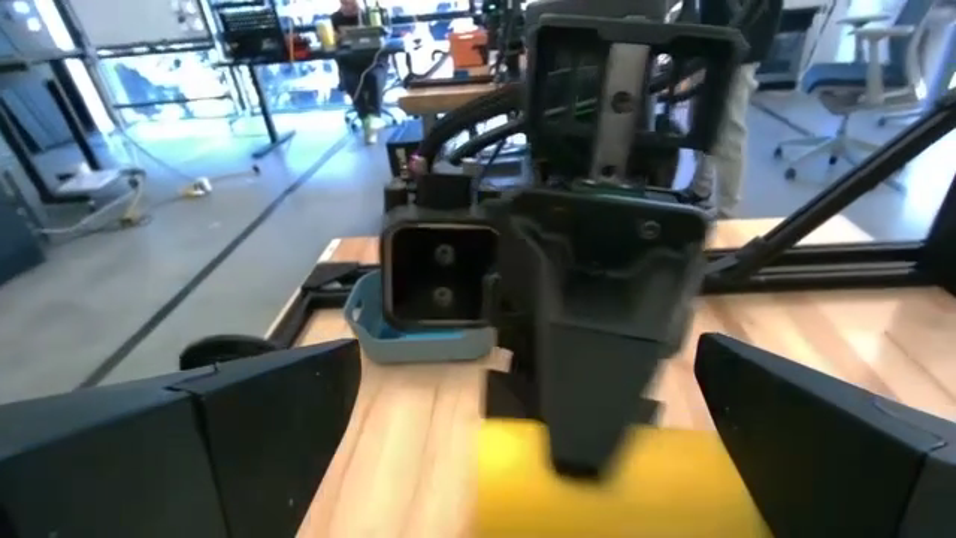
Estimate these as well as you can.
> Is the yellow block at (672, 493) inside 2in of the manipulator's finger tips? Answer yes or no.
Yes.
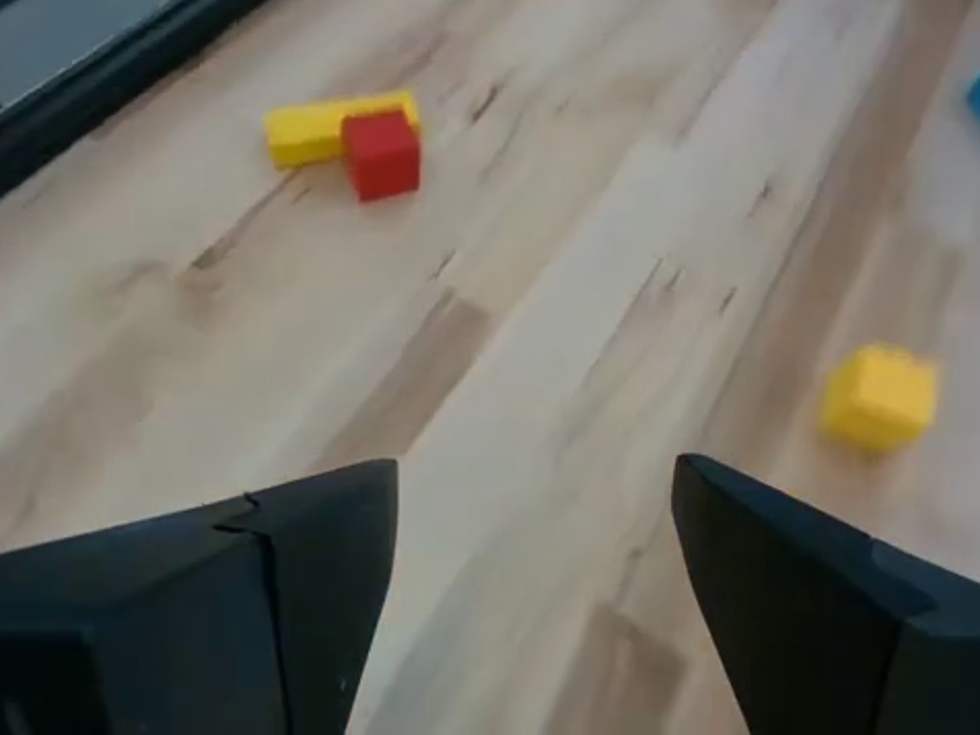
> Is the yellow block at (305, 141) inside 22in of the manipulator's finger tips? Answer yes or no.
Yes.
